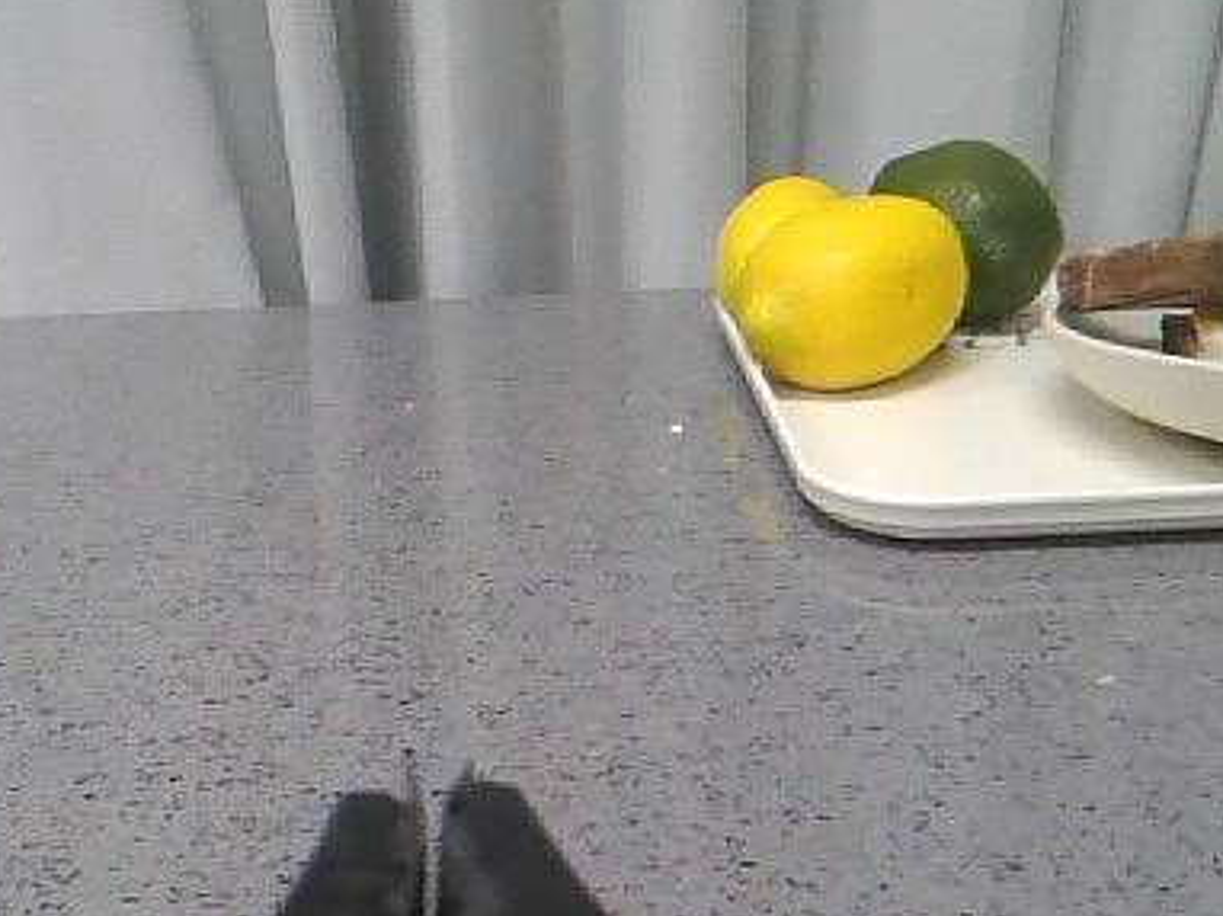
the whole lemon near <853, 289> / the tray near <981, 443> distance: 64 millimetres.
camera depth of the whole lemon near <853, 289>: 499 millimetres.
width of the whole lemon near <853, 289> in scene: 76 millimetres.
